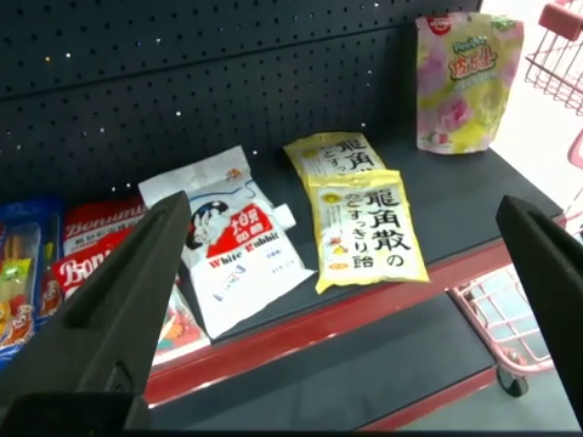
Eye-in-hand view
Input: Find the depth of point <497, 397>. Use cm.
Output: Depth: 86.4 centimeters.
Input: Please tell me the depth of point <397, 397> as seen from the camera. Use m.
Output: Roughly 0.756 meters.
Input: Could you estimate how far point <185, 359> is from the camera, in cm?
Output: About 42.1 centimeters.
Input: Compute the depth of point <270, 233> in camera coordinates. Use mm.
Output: Looks like 485 millimeters.
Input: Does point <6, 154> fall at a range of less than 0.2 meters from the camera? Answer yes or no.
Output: No.
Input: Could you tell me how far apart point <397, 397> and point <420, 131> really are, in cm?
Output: Best guess: 50.5 centimeters.
